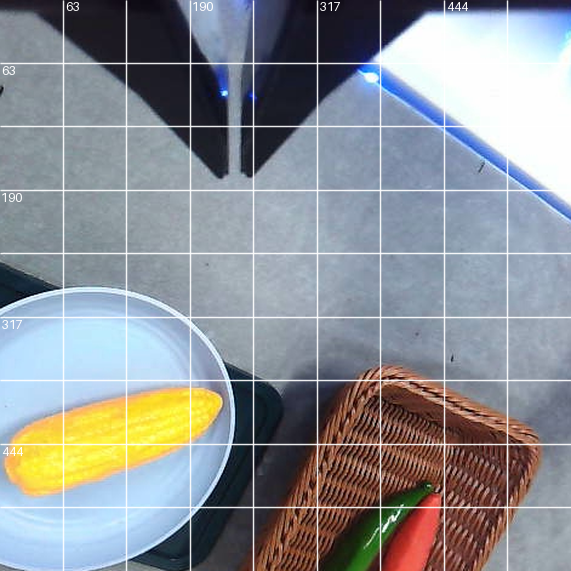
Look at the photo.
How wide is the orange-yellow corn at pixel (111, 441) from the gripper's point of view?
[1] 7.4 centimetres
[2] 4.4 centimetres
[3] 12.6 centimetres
[2] 4.4 centimetres
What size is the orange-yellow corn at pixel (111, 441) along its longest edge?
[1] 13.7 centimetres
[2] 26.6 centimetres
[1] 13.7 centimetres
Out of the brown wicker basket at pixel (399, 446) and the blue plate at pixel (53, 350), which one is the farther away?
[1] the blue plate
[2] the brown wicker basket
[2] the brown wicker basket
